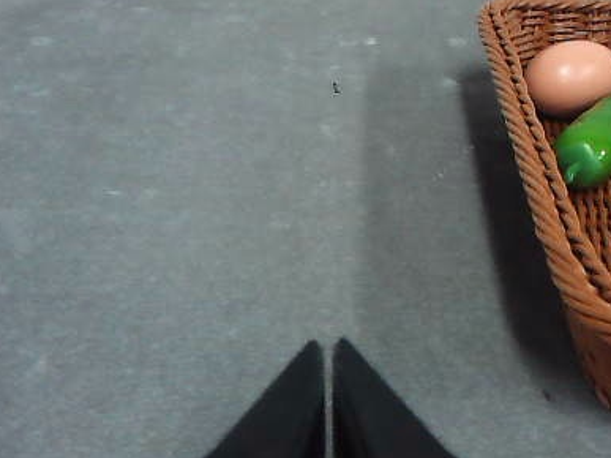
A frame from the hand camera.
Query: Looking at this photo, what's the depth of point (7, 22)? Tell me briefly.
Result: Roughly 21.9 in.
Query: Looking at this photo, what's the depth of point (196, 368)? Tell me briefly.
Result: Roughly 11.0 in.
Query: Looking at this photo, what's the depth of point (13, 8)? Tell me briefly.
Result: Roughly 22.8 in.
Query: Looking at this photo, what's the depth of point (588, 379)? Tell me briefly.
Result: Roughly 10.5 in.
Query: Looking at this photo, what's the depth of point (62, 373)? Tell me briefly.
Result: Roughly 10.9 in.
